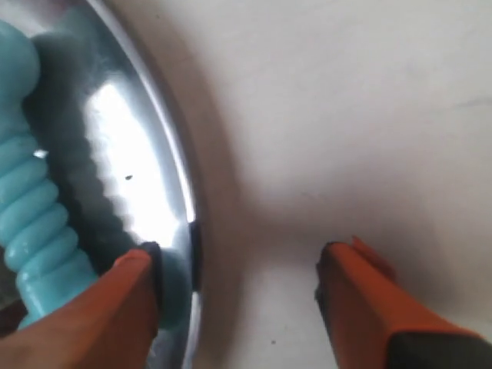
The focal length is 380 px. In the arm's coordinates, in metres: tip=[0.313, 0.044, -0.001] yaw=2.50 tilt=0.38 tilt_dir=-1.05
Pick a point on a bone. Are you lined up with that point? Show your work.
Bone: pixel (39, 199)
Spot straight below the gripper: (256, 252)
Gap right in the image ≈ -0.079 m
Gap up in the image ≈ 0.014 m
Image right, in the arm's axes = (cos(yaw), sin(yaw)) = (cos(2.50), sin(2.50)) = (-0.801, 0.598)
Image up, in the arm's axes = (-sin(yaw), cos(yaw)) = (-0.598, -0.801)
Move = gap right × image right + gap up × image up = -0.079 × (-0.801, 0.598) + 0.014 × (-0.598, -0.801) = (0.055, -0.058) m
Target = tip + move = (0.313, 0.044) + (0.055, -0.058) = (0.368, -0.014) m
Length of the move = √(0.055² + (-0.058)²) = 0.080 m
Lined up (within 0.02 m)? 0.080 ≥ 0.02, so no
